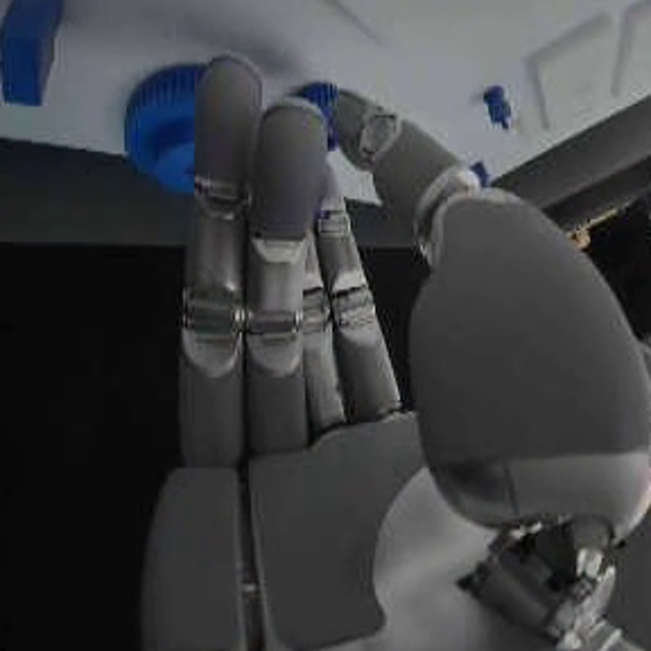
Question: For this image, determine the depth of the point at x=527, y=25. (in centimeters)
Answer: 8.8 cm or so.

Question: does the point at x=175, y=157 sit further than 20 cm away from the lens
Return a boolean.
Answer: false

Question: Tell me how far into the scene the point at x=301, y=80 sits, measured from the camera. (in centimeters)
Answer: About 11.4 cm from the camera.

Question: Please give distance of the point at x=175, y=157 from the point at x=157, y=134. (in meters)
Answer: About 0.012 m.

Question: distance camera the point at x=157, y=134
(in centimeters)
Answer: The depth is 10.8 cm.

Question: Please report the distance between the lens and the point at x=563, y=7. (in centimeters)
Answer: About 7.5 cm.

